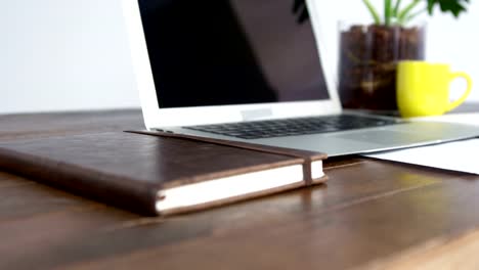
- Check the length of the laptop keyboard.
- 10.2 inches.
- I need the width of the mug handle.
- 1.4 inches.
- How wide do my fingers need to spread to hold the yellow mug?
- 4.3 inches.
